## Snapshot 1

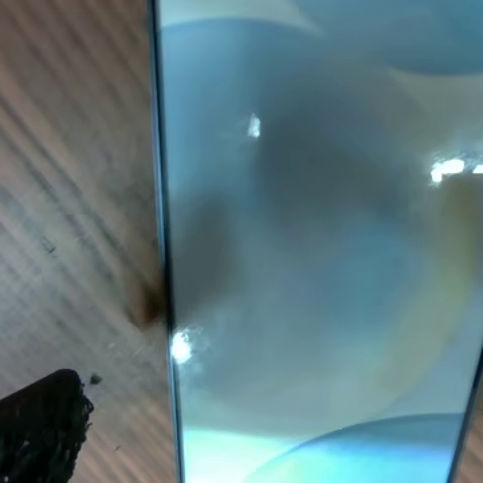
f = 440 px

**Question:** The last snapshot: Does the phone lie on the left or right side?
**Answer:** right

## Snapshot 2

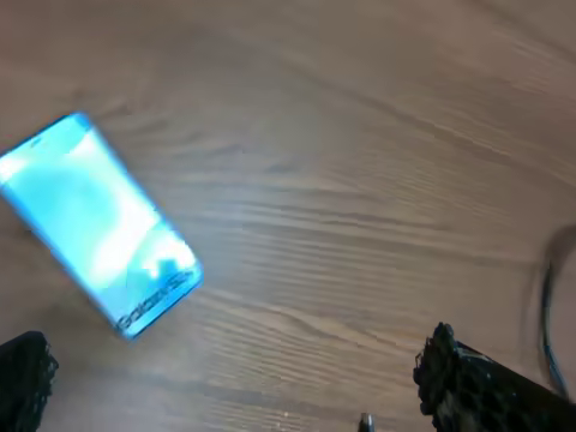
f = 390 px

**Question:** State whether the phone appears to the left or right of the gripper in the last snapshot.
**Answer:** left

